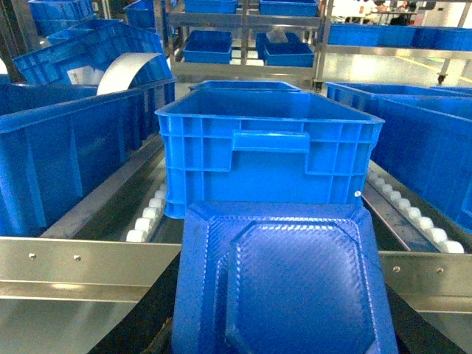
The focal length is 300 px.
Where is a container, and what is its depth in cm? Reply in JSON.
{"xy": [241, 145], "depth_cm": 39.9}
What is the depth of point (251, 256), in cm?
6.3
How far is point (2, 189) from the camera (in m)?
0.35
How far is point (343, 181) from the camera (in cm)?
43.9
